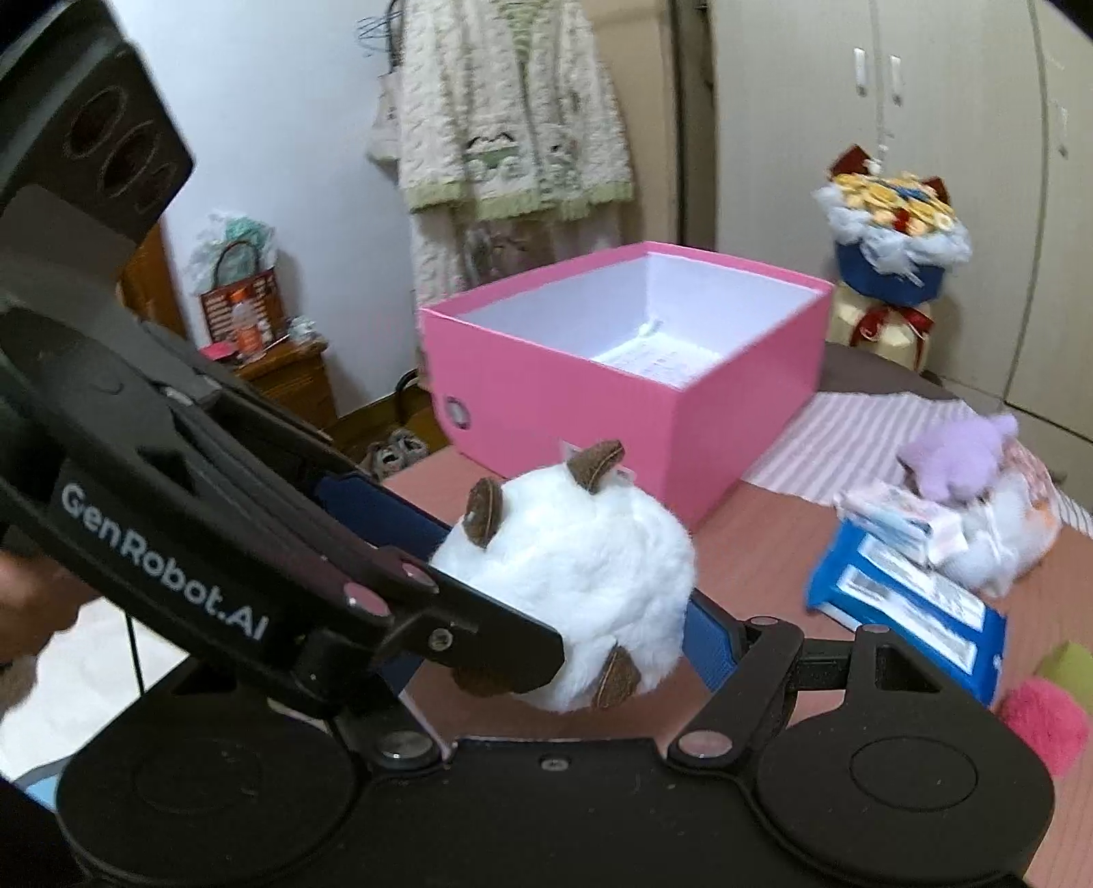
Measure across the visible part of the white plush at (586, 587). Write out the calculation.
Real size ≈ 6.9 cm
Endpoints: (514, 479), (653, 688)
Apparent size = √((653 - 514)² + (688 - 479)²) = 251 px
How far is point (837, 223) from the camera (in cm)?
60.8
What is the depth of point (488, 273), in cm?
157.0
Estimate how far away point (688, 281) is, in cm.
47.9
